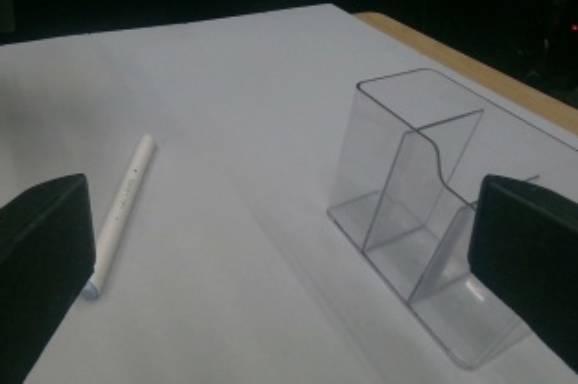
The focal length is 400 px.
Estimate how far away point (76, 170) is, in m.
0.309
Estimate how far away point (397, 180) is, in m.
0.212
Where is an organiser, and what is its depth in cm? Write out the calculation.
Location: (388, 205)
Edge pixels: (381, 276), (523, 121)
Span in pixels = √((523 - 381)² + (276 - 121)²) = 210 px
Actual span ≈ 11.5 cm
Depth = focal length × actual span / span in pixels = 400 × 11.5 / 210 = 21.9 cm
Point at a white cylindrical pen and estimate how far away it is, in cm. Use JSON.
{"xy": [109, 237], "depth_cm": 24.9}
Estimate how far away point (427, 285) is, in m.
0.210
